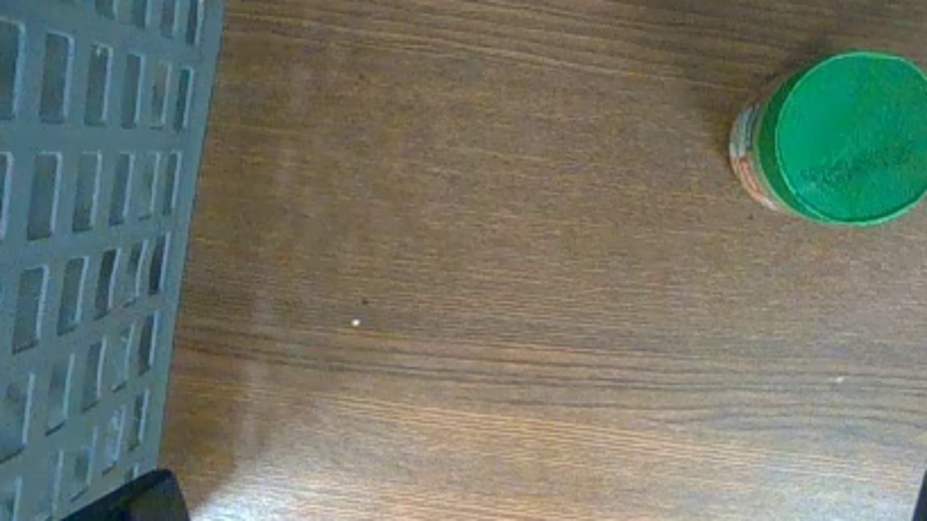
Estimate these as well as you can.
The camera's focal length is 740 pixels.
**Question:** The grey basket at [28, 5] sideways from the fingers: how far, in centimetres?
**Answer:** left 15.2

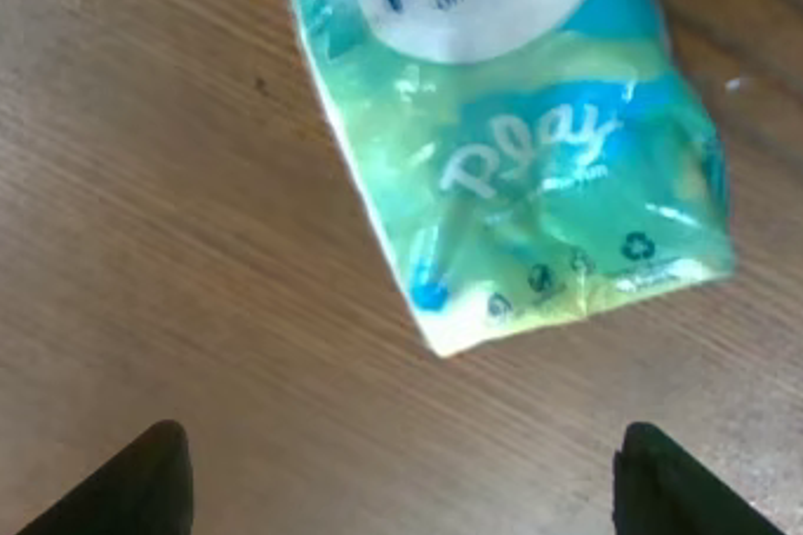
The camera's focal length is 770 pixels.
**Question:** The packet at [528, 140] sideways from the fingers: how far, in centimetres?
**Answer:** right 1.9

